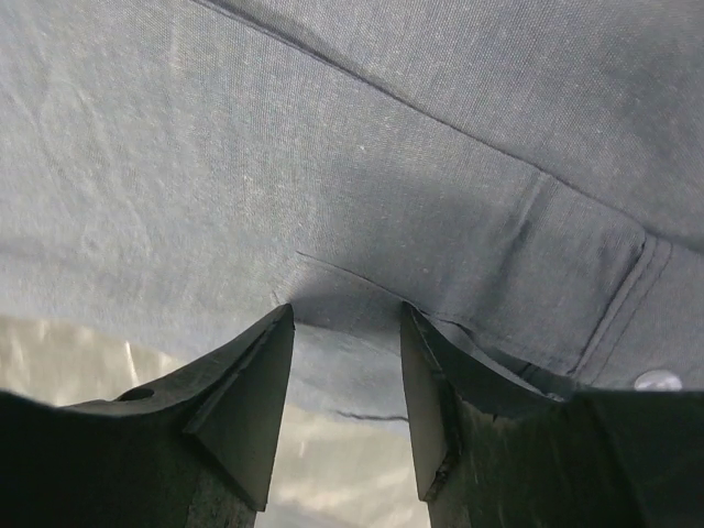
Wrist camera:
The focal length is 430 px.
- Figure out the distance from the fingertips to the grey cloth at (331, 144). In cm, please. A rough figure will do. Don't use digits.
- six centimetres
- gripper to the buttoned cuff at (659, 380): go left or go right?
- right
